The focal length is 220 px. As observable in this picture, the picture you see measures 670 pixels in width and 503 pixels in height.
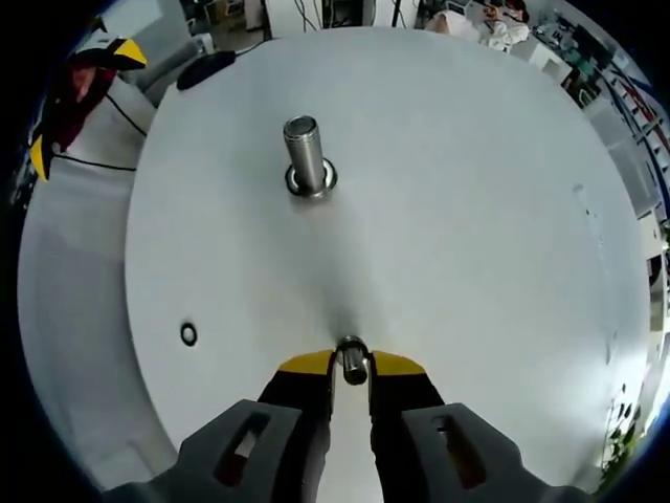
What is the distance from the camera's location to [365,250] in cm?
15.2

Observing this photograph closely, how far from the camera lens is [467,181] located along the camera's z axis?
0.167m

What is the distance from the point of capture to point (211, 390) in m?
0.127

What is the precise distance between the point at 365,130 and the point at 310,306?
0.158m

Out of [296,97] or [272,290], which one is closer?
[272,290]

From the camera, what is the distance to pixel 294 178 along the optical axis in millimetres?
147

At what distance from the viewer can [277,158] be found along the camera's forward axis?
0.562 feet

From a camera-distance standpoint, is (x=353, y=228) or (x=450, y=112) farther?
(x=450, y=112)

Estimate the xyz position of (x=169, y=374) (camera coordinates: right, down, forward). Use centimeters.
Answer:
(-15.1, 10.2, 12.8)

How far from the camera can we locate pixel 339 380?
13.2 cm

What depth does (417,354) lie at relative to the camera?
0.135 m

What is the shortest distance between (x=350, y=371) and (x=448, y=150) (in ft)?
0.655

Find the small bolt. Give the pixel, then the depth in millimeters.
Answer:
[354, 355], 123 millimeters

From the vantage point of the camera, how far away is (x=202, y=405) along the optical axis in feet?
0.405

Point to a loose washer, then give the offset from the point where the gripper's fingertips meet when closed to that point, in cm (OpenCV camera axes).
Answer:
[188,334], offset (-12.5, 0.0, 1.2)

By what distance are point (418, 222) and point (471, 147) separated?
0.115 metres

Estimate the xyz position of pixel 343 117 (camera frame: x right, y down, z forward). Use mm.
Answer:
(1, -132, 183)

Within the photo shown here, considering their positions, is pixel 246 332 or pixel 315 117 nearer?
pixel 246 332

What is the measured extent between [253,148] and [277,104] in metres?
0.066
